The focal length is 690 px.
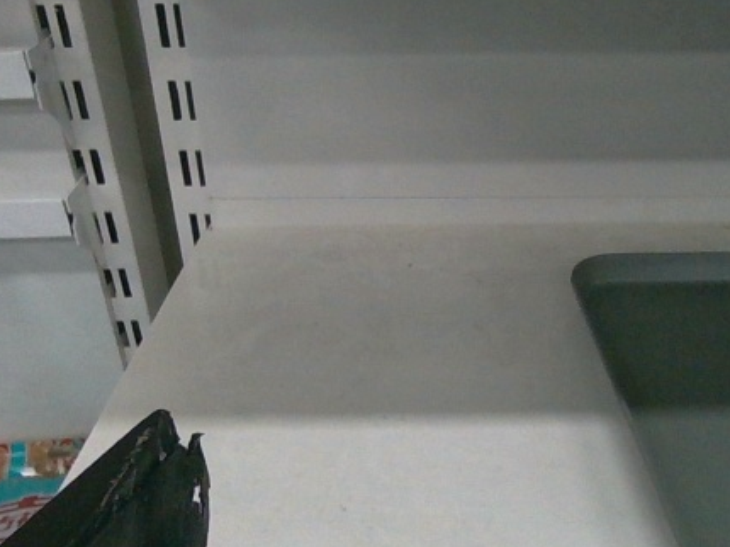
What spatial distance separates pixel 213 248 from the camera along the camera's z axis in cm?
48.2

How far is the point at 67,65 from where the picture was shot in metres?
0.464

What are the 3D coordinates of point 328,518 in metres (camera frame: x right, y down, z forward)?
(-0.015, 0.098, 0.275)

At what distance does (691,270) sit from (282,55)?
11.52 inches

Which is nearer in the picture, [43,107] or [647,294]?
[647,294]

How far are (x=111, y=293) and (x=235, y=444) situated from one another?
28.1cm

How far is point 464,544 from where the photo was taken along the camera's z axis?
0.260 metres

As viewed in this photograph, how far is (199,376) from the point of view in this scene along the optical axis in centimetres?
36.3

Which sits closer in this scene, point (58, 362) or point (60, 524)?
point (60, 524)

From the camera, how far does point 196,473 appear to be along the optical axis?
101 mm

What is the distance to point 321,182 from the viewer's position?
492 mm

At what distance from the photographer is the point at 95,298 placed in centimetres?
55.0

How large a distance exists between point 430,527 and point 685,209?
1.095 ft

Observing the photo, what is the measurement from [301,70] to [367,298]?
160 mm

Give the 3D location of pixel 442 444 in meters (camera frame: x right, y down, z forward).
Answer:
(0.035, 0.077, 0.308)

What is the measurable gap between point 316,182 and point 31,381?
11.93 inches

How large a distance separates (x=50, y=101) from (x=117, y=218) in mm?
95

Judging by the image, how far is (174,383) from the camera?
0.359m

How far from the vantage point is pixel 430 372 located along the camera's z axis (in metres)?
0.355

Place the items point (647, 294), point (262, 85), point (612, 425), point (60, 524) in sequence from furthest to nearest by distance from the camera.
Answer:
point (262, 85) > point (647, 294) > point (612, 425) > point (60, 524)

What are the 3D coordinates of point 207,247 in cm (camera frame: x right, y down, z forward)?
(-10.9, -1.9, 48.4)

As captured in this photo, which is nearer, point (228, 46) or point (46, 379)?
point (228, 46)

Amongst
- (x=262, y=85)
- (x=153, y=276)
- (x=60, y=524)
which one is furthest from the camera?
(x=153, y=276)
